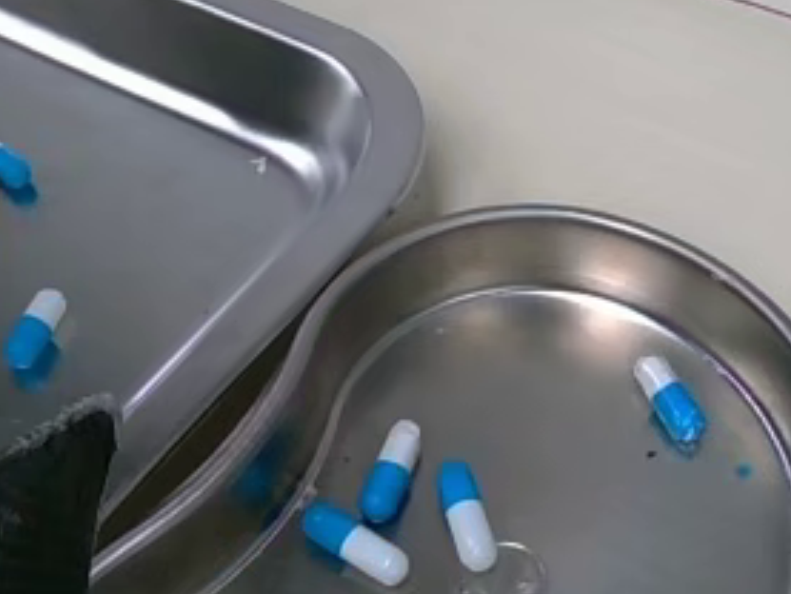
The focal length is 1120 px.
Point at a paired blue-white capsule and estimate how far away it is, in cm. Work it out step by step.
Location: (678, 412)
Edge pixels: (641, 358), (698, 443)
Apparent size = sqrt((698 - 641)**2 + (443 - 358)**2) = 102 px
Actual size ~ 2.1 cm
Distance from the camera = focal length * actual size / apparent size = 1120 * 2.1 / 102 = 23.1 cm
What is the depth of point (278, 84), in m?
0.277
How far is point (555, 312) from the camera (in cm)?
23.5
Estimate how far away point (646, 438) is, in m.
0.221
